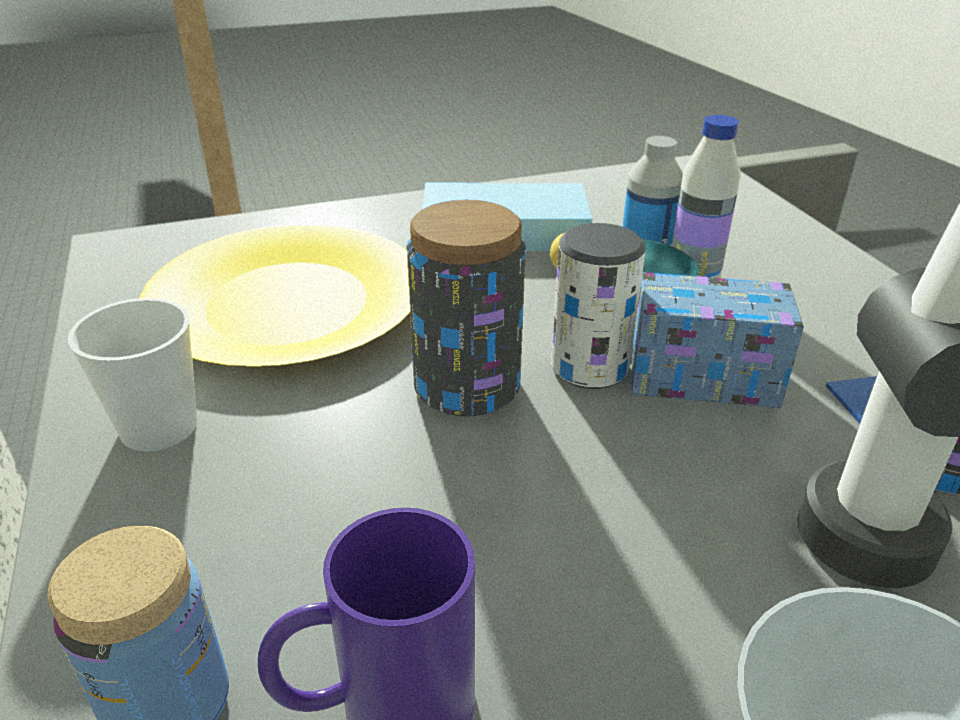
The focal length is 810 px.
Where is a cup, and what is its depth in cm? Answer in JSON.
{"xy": [145, 380], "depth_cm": 55.7}
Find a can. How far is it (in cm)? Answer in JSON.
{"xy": [596, 304], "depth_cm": 61.4}
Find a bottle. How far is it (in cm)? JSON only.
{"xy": [709, 196], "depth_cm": 73.9}
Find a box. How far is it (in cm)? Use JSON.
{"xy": [715, 339], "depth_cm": 61.7}
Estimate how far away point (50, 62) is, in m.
3.955
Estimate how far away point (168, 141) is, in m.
3.073
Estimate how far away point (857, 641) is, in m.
0.455
